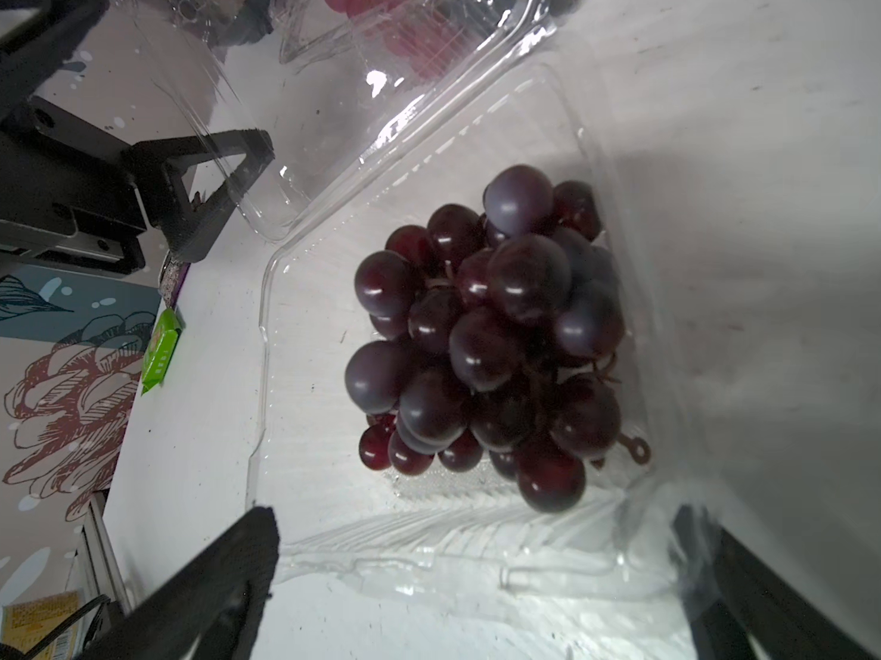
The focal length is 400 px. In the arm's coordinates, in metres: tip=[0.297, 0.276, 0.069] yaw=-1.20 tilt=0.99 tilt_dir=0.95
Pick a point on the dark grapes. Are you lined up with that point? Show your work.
Dark grapes: pixel (486, 340)
Where the gripper would land if lowered vertically: (584, 501)
Error right in the picture ≈ 0.006 m (measured in the arm's xy plane; from this camera angle, the point appears left of the landing spot)
Error up in the picture ≈ 0.042 m
Picture right, in the arm's axes = (cos(yaw), sin(yaw)) = (cos(-1.20), sin(-1.20)) = (0.362, -0.932)
Picture up, in the arm's axes = (-sin(yaw), cos(yaw)) = (0.932, 0.362)
Move = error right × picture right + error up × picture up = 0.006 × (0.362, -0.932) + 0.042 × (0.932, 0.362) = (0.041, 0.010) m
New position = tip + move = (0.297, 0.276) + (0.041, 0.010) = (0.338, 0.286) m
Distance to move = √(0.041² + 0.010²) = 0.042 m
Lined up (within 0.02 m)? 0.042 ≥ 0.02, so no
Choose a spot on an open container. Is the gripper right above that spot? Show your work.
Open container: pixel (273, 338)
Where the gripper would land if lowered vertically: (584, 501)
Error right in the picture ≈ -0.240 m
Error up in the picture ≈ 0.086 m
Picture right, in the arm's axes = (cos(yaw), sin(yaw)) = (cos(-1.20), sin(-1.20)) = (0.362, -0.932)
Picture up, in the arm's axes = (-sin(yaw), cos(yaw)) = (0.932, 0.362)
Move = error right × picture right + error up × picture up = -0.240 × (0.362, -0.932) + 0.086 × (0.932, 0.362) = (-0.007, 0.255) m
New position = tip + move = (0.297, 0.276) + (-0.007, 0.255) = (0.290, 0.531) m
Distance to move = √((-0.007)² + 0.255²) = 0.255 m
Lined up (within 0.02 m)? 0.255 ≥ 0.02, so no
